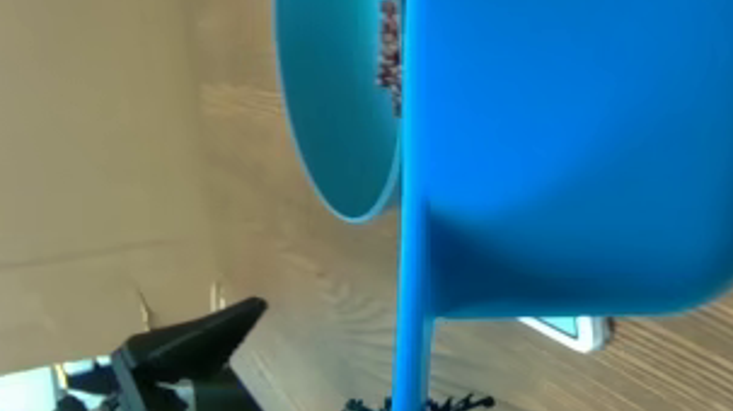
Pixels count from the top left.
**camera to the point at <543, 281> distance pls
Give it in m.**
about 0.093 metres

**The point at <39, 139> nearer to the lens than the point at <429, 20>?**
no

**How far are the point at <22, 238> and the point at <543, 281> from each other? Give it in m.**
about 1.088 metres

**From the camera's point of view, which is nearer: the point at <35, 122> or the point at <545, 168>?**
the point at <545, 168>

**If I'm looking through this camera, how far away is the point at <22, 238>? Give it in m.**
about 1.073 metres

